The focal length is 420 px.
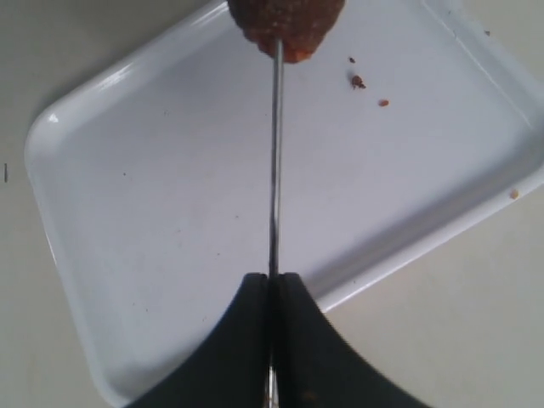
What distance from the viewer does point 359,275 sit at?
194 millimetres

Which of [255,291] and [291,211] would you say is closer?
[255,291]

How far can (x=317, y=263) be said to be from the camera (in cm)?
20.5

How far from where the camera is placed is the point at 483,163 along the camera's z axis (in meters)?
0.200

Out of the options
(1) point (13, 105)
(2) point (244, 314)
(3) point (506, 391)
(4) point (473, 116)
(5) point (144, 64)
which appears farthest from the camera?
(1) point (13, 105)

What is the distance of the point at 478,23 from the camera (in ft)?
0.697

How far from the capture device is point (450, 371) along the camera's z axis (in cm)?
18.1

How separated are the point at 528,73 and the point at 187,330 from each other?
207 mm

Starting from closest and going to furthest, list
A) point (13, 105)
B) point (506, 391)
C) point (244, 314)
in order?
point (244, 314), point (506, 391), point (13, 105)

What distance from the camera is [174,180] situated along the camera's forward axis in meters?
0.238

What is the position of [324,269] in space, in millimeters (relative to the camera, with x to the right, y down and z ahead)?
(26, 40, 203)

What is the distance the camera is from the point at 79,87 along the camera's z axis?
0.263 metres

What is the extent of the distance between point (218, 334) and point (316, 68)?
183 mm

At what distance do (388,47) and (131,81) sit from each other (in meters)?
0.154

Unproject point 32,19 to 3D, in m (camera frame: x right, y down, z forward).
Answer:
(-0.171, -0.121, 0.304)

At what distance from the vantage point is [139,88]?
10.29 inches

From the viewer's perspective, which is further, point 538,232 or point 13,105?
point 13,105

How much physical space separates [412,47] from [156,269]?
0.181 m

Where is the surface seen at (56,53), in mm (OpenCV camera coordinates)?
(-146, -91, 288)

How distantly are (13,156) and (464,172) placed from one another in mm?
268

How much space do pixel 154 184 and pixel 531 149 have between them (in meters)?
0.193

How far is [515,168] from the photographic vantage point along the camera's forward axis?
7.64 inches

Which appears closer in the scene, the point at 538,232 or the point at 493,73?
the point at 538,232
